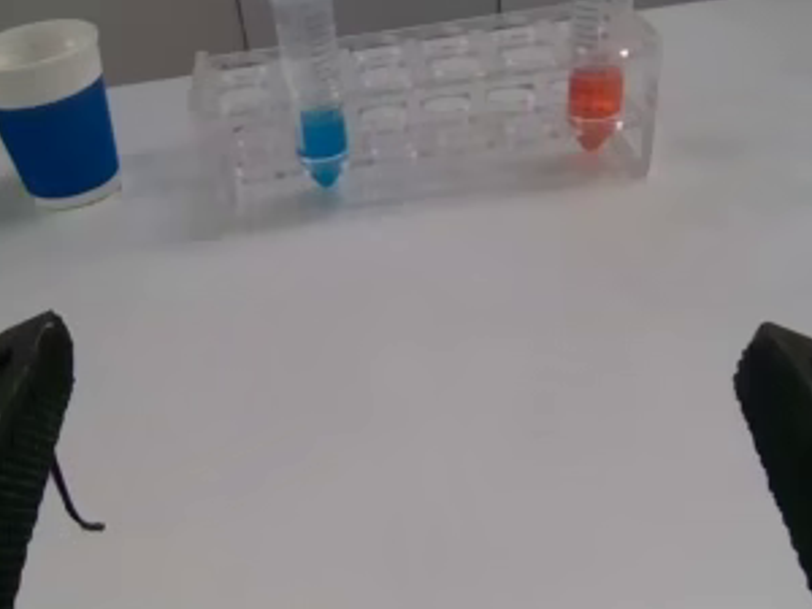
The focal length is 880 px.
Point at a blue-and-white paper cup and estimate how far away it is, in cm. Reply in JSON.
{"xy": [33, 69], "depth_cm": 46.7}
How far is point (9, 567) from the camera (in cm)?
9.4
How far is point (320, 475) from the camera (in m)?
0.34
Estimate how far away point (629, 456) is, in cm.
32.3
